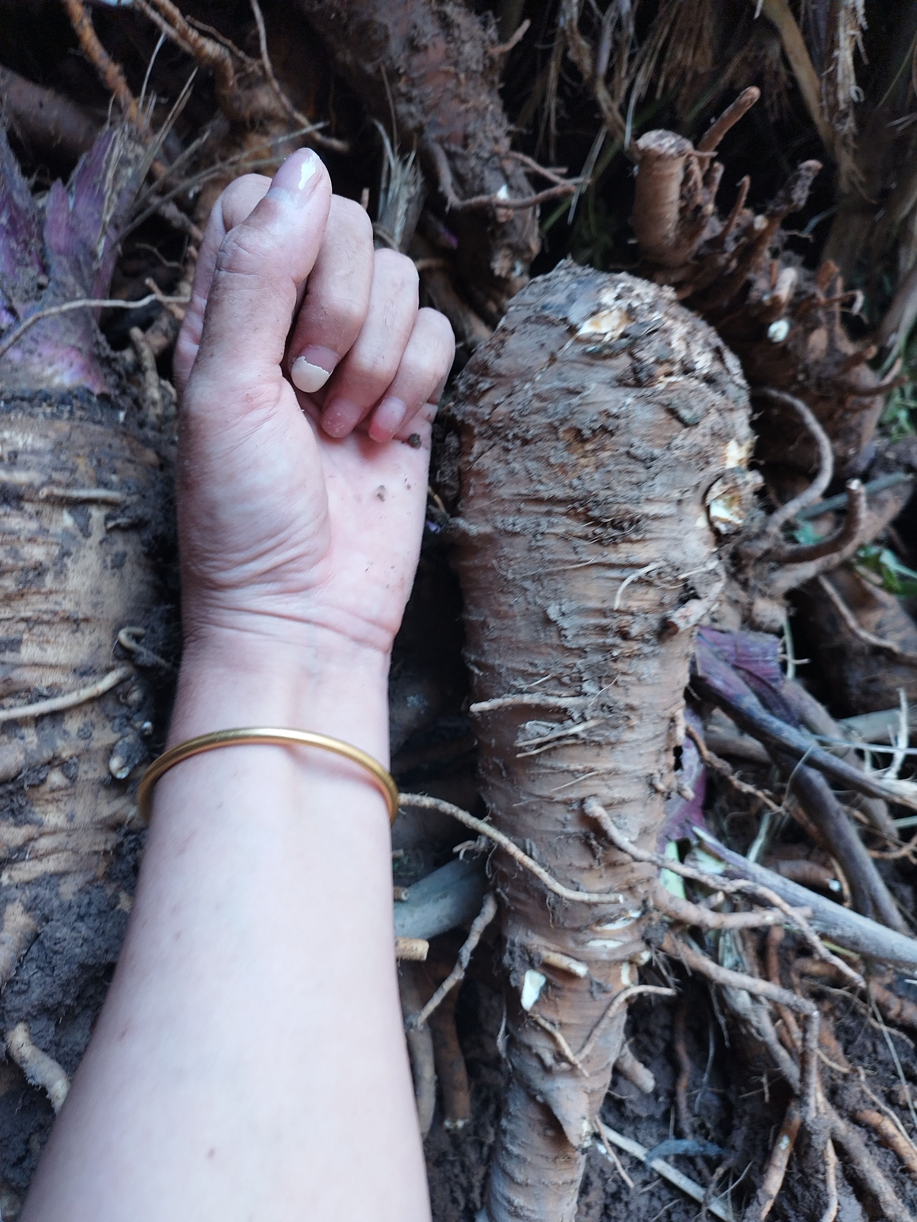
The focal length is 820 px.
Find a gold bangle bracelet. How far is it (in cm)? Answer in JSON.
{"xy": [274, 741], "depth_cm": 20.1}
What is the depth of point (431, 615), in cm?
28.5
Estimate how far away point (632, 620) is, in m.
0.229
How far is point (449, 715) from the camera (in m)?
0.294
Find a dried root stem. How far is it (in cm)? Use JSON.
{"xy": [723, 886], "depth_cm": 24.3}
